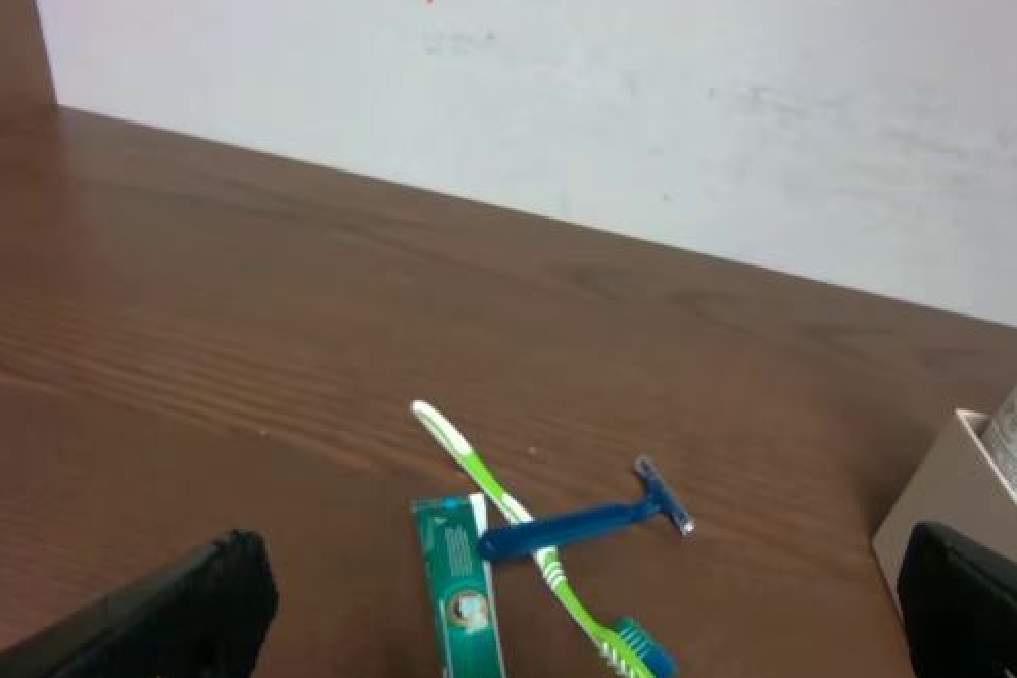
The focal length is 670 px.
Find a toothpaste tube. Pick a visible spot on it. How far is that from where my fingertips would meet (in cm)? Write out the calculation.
Where the fingertips would meet: at (563, 561), depth ≈ 9.5 cm
Toothpaste tube: at (450, 517), depth ≈ 29.8 cm
Ahead = object depth − fingertip depth = 29.8 − 9.5 = 20.3 cm
Right of the fingertips ≈ -5.3 cm
Down from the fingertips ≈ 5.2 cm
Straight-line distance = √(ahead² + right² + down²) = √(20.3² + (-5.3)² + 5.2²) = 21.6 cm
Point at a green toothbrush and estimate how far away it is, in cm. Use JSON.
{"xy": [621, 644], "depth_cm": 26.5}
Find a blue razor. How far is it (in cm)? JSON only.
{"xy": [509, 542], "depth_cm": 28.7}
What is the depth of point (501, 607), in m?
0.278
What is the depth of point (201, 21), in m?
0.587
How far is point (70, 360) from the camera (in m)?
0.355
